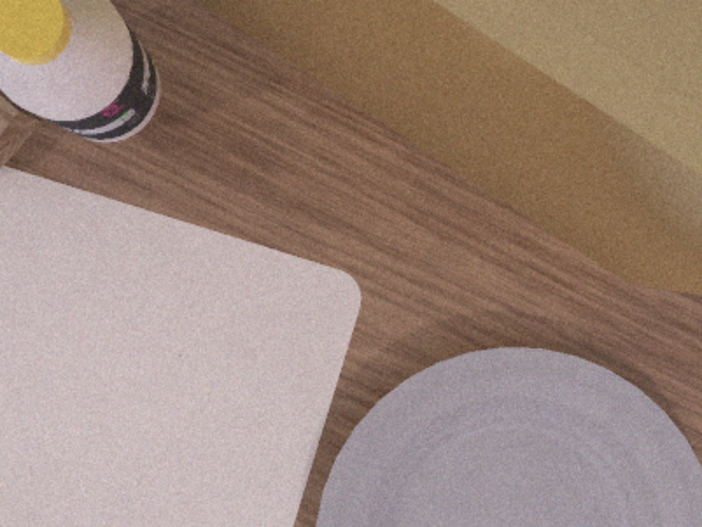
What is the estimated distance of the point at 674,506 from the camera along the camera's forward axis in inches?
19.44

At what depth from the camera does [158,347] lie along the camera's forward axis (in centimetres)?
47.7

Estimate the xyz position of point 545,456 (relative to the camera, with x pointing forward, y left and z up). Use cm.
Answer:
(49.5, -10.6, -10.5)

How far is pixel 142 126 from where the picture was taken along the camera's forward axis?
1.542 feet

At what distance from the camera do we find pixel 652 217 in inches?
13.52

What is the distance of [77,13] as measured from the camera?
337mm

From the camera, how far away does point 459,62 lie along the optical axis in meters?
0.300

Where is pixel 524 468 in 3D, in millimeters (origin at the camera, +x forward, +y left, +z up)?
(494, -94, -112)

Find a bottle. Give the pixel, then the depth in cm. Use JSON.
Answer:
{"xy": [70, 58], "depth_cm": 33.6}

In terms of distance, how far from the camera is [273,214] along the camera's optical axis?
1.577ft

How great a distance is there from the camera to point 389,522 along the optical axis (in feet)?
1.596
